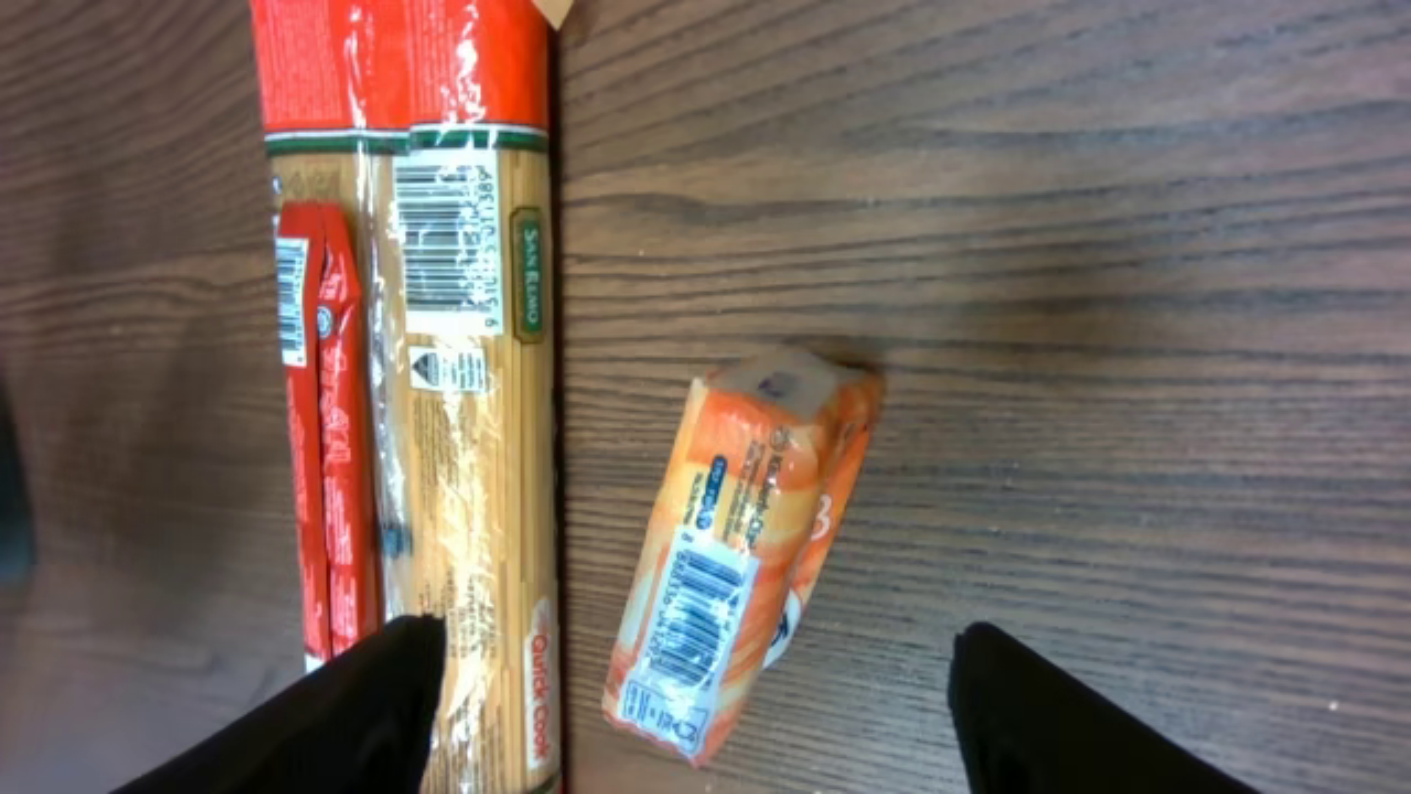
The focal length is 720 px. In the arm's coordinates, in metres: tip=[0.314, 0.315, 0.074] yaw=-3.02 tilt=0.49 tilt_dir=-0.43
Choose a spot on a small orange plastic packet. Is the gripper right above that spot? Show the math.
Small orange plastic packet: at (781, 411)
Going straight down, the gripper lands at: (777, 565)
Offset right in the image ~ 0.000 m
Offset up in the image ~ 0.027 m
Image right, in the arm's axes = (cos(yaw), sin(yaw)) = (cos(-3.02), sin(-3.02)) = (-0.993, -0.121)
Image up, in the arm's axes = (-sin(yaw), cos(yaw)) = (0.121, -0.993)
Move = offset right * image right + offset up * image up = 0.000 * (-0.993, -0.121) + 0.027 * (0.121, -0.993) = (0.003, -0.027) m
New position = tip + move = (0.314, 0.315) + (0.003, -0.027) = (0.317, 0.288) m
Distance to move = sqrt(0.003**2 + (-0.027)**2) = 0.027 m
Lined up (within 0.02 m)? 0.027 >= 0.02, so no
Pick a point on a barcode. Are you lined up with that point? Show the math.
Barcode: at (292, 245)
Going straight down, the gripper lands at: (777, 565)
Offset right in the image ~ -0.135 m
Offset up in the image ~ 0.055 m
Image right, in the arm's axes = (cos(yaw), sin(yaw)) = (cos(-3.02), sin(-3.02)) = (-0.993, -0.121)
Image up, in the arm's axes = (-sin(yaw), cos(yaw)) = (0.121, -0.993)
Move = offset right * image right + offset up * image up = -0.135 * (-0.993, -0.121) + 0.055 * (0.121, -0.993) = (0.141, -0.038) m
New position = tip + move = (0.314, 0.315) + (0.141, -0.038) = (0.455, 0.277) m
Distance to move = sqrt(0.141**2 + (-0.038)**2) = 0.146 m
Lined up (within 0.02 m)? 0.146 >= 0.02, so no
